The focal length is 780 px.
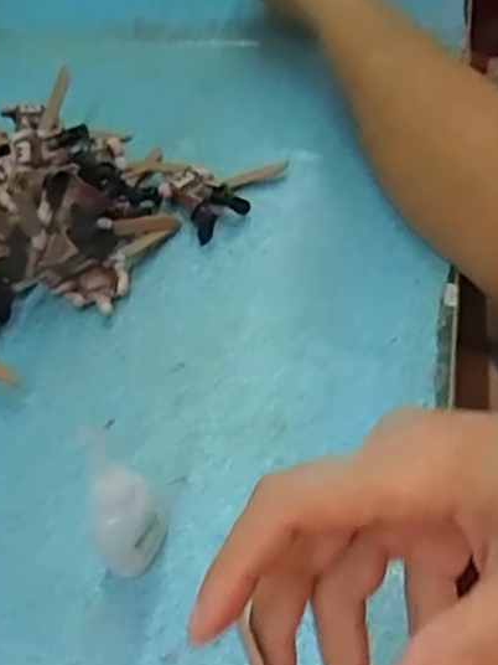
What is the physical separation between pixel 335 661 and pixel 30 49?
1.681 feet

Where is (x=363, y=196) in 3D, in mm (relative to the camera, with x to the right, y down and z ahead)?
(70, -83, 477)

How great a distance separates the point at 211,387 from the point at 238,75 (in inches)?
10.19

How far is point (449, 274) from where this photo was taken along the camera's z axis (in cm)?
44.1

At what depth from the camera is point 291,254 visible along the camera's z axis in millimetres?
458

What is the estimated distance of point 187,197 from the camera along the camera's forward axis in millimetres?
469

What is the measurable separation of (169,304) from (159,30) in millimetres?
267

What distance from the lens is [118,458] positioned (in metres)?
0.39

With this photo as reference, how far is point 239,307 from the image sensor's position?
17.25 inches

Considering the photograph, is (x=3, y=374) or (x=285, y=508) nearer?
(x=285, y=508)

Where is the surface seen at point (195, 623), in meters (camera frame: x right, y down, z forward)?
(-0.013, 0.071, 0.192)

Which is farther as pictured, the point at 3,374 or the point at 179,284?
the point at 179,284

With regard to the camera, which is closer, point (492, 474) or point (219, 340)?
point (492, 474)

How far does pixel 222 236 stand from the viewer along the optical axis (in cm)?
47.0

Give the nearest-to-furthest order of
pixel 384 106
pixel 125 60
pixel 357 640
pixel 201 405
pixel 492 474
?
pixel 492 474
pixel 357 640
pixel 201 405
pixel 384 106
pixel 125 60

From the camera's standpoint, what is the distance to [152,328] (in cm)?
43.0

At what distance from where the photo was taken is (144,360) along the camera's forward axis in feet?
1.37

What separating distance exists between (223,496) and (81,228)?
16.2 centimetres

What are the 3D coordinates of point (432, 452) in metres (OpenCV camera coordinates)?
(0.044, 0.028, 0.187)

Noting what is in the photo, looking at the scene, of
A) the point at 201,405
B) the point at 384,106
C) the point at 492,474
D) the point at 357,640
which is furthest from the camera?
the point at 384,106

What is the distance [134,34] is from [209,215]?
8.66 inches

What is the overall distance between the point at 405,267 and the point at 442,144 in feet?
0.23

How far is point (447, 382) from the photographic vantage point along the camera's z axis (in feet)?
1.31
